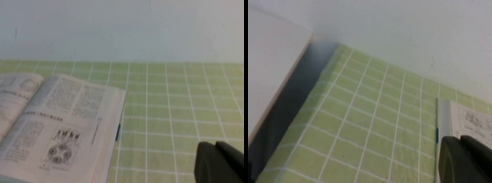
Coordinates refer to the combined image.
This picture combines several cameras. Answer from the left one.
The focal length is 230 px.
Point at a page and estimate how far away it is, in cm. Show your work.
Location: (65, 126)
Edges: (15, 123), (113, 145)
Size in pixels = sqrt((113 - 15)**2 + (145 - 123)**2) = 100 px
Real size ~ 18.5 cm
Distance from the camera = focal length * real size / size in pixels = 230 * 18.5 / 100 = 42.5 cm
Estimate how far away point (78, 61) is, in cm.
63.0
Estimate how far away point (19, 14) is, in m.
0.54
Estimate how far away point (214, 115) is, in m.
0.48
